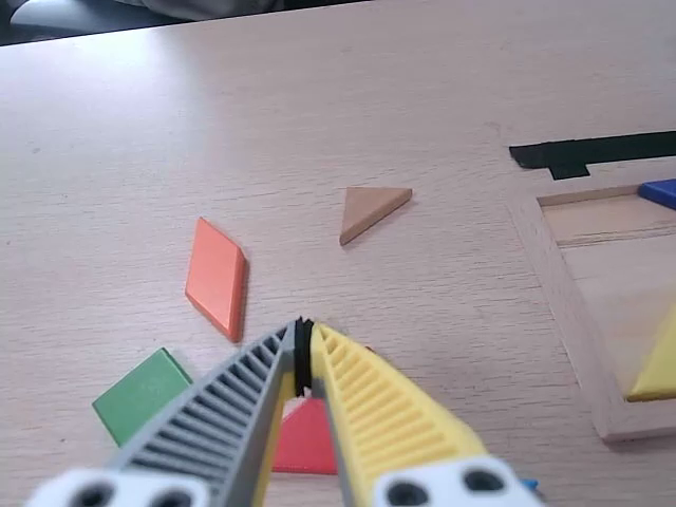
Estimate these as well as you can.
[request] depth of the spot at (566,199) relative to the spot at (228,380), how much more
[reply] About 13.7 cm.
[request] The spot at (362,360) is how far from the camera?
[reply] About 11.3 cm.
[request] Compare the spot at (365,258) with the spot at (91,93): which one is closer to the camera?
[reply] The spot at (365,258).
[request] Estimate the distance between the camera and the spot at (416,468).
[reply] About 7.7 cm.
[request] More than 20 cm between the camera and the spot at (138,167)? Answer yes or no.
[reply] Yes.
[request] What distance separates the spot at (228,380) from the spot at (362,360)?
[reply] About 3.1 cm.
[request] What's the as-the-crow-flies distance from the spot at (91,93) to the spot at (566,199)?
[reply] About 31.5 cm.
